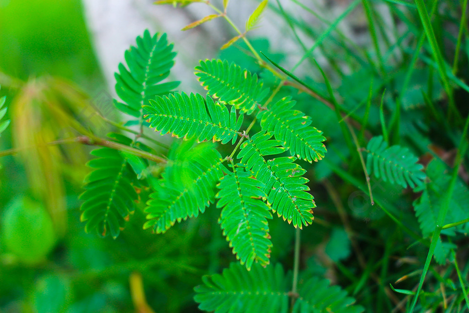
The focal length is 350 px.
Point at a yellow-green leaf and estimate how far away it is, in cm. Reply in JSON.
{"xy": [200, 21], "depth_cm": 13.5}
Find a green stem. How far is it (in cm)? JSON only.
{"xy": [296, 265], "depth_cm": 16.1}
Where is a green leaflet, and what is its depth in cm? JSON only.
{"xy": [245, 216], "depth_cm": 11.4}
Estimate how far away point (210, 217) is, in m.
0.21
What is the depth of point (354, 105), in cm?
18.0
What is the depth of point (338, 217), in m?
0.19
